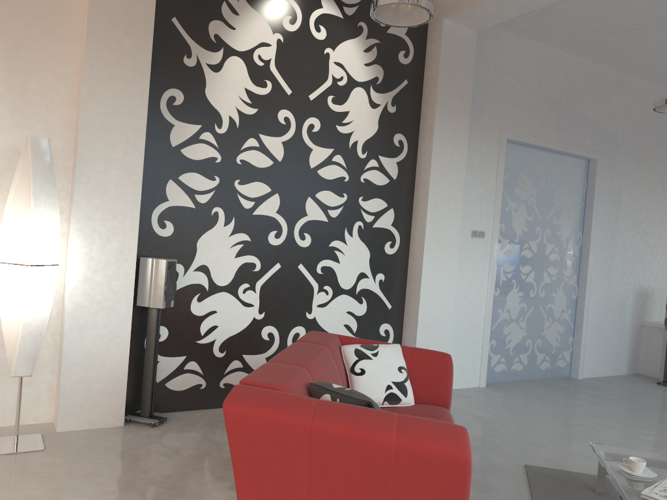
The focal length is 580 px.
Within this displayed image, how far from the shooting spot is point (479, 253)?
18.4ft

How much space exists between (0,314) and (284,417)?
2083mm

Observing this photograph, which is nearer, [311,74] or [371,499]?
[371,499]

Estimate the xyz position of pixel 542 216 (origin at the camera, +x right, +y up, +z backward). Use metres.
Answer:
(2.24, 0.36, -6.18)

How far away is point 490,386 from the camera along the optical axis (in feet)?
18.9

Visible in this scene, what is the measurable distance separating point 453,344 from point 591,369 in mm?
2170

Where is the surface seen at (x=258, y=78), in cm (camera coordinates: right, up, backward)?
(-56, 129, -435)

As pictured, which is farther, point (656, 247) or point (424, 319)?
point (656, 247)

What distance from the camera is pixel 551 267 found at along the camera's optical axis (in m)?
6.30

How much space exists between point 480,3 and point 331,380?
329 cm

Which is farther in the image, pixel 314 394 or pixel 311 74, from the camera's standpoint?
pixel 311 74

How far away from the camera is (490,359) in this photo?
5903 mm

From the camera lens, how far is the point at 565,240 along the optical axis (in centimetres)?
639

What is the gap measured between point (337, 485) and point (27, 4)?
336 centimetres

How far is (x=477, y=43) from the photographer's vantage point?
5.45m

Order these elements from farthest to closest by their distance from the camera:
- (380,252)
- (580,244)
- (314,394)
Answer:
(580,244)
(380,252)
(314,394)

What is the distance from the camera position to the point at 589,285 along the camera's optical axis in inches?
255

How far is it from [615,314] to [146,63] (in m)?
5.79

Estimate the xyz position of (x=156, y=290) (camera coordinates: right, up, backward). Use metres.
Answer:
(-1.17, -0.26, -3.81)

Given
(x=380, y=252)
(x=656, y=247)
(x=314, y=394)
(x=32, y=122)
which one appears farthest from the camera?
(x=656, y=247)

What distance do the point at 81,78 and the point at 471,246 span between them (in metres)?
3.64

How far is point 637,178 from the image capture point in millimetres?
6853

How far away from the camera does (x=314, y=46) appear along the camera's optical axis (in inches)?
180
